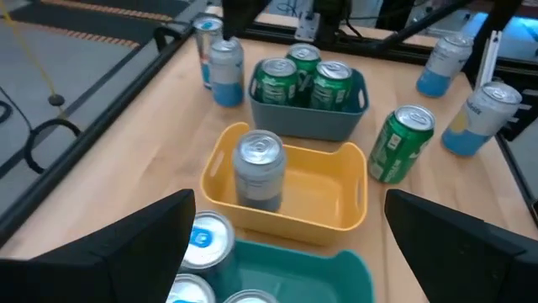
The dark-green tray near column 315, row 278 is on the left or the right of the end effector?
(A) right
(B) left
A
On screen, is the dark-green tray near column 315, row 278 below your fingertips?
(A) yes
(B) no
A
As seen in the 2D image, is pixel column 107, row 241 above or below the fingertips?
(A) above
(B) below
B
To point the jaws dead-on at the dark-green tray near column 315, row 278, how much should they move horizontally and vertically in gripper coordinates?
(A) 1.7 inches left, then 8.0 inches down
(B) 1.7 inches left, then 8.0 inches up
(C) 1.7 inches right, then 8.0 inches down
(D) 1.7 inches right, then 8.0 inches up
C
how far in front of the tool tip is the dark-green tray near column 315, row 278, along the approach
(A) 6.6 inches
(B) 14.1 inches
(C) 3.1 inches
A
